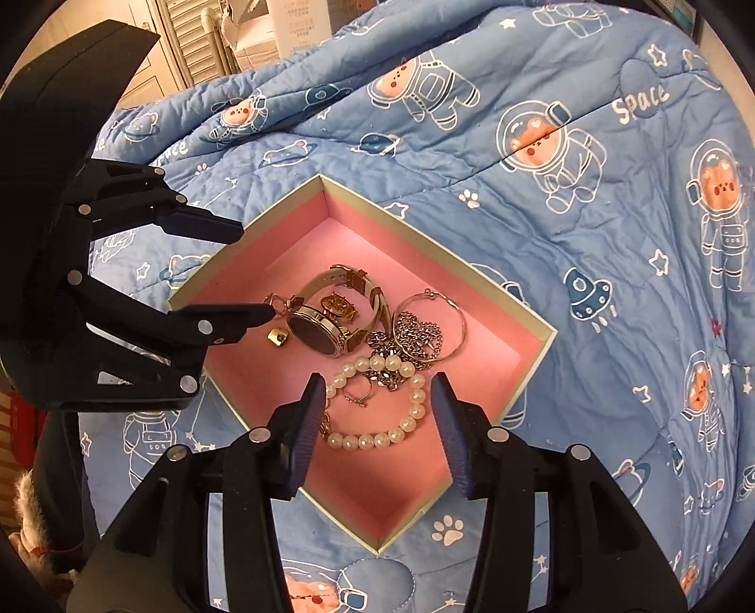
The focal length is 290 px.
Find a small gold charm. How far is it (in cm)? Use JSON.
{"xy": [336, 307], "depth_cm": 19.8}
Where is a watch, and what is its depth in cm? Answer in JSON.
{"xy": [318, 328], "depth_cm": 17.2}
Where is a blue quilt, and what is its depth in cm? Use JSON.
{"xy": [572, 147], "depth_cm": 17.6}
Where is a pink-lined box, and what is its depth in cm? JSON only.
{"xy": [373, 492], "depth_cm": 15.0}
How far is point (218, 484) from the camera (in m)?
0.061
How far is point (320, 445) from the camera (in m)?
0.165
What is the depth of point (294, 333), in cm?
19.4
